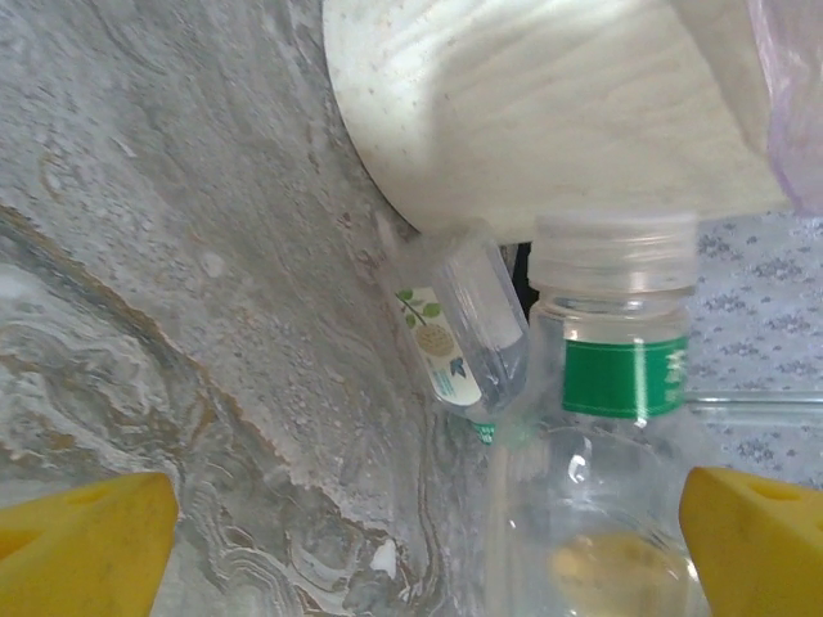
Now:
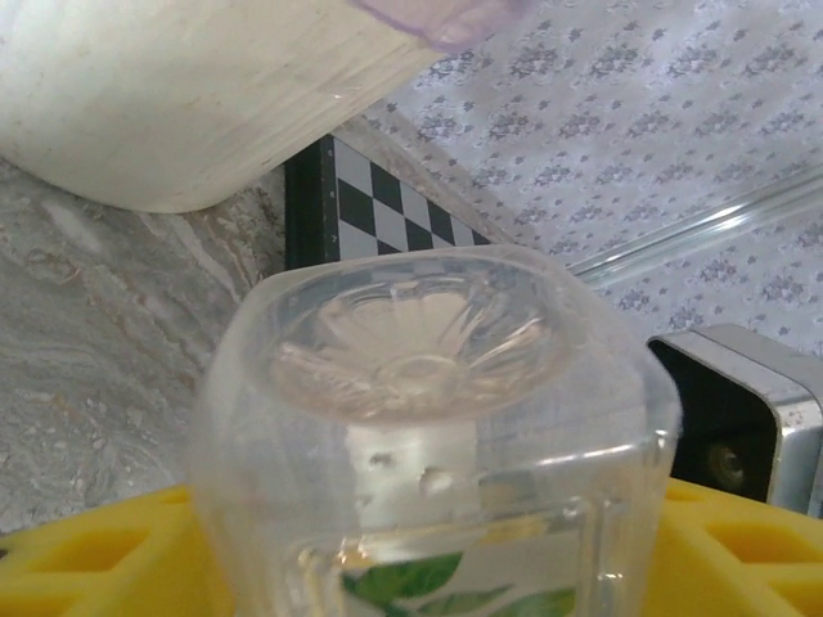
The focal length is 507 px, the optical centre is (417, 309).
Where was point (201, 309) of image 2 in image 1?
hidden
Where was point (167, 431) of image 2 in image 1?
[400, 438]
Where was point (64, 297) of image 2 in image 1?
[369, 297]
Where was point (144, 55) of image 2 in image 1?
[559, 145]
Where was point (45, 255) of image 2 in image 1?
[367, 257]
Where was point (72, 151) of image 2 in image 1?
[428, 183]
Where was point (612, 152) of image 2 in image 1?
[798, 304]
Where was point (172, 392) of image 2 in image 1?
[410, 405]
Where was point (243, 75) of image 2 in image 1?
[626, 183]
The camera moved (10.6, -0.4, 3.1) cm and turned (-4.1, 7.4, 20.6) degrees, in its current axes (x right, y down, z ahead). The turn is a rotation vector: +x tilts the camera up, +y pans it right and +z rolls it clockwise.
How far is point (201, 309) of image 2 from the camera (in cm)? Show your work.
Match in image 1: hidden, so can't triangulate
Estimated depth ~ 30.2 cm
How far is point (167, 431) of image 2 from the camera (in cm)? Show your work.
Match in image 1: (400, 438)
Lens distortion: small
Corrected for the turn = (400, 438) rotated by (4.1, -7.4, -20.6) degrees = (376, 411)
Disparity in x = 376 - 167 = 209 px
Pixels from centre = 376 - 417 = -41 px
Depth = (focal length * move right - pixels from centre * move ahead) / disparity = (507 * 10.6 - (-41) * 3.1) / 209 = (5374.2 - (-127.1)) / 209 = 5501.3 / 209 = 26.3 cm
